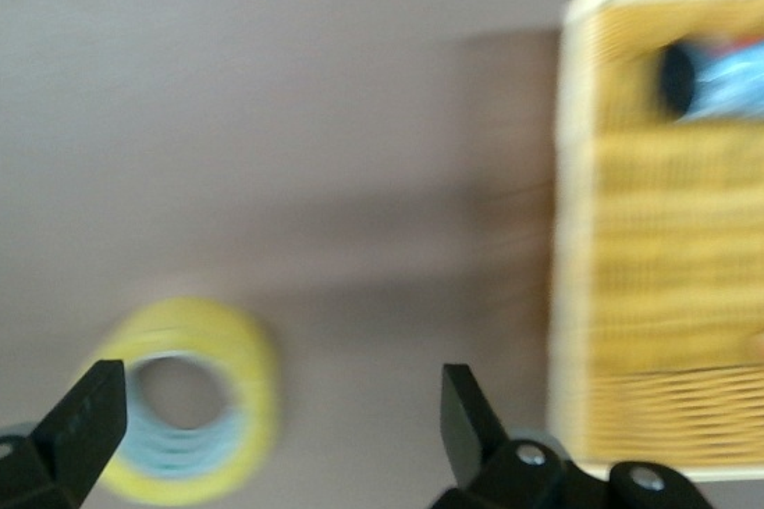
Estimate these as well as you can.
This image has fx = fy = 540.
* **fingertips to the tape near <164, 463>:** 8 inches
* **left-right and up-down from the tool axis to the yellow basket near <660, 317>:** 9 inches to the right / 2 inches down
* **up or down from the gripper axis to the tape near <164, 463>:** down
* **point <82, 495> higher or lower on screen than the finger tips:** lower
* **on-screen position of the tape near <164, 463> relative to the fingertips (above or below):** below
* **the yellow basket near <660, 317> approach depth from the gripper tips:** 8 inches
